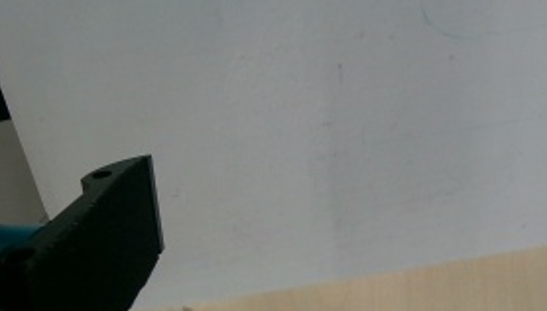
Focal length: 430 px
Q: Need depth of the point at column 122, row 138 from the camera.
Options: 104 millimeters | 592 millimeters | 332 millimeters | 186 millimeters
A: 332 millimeters
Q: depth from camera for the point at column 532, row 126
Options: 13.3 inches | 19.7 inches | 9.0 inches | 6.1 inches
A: 13.3 inches
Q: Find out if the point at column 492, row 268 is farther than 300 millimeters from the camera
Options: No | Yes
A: Yes
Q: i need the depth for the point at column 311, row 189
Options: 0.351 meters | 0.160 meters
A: 0.351 meters
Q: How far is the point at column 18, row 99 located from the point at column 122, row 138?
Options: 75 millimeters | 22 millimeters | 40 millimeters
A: 75 millimeters
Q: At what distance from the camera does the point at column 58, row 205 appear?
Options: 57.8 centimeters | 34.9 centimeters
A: 34.9 centimeters
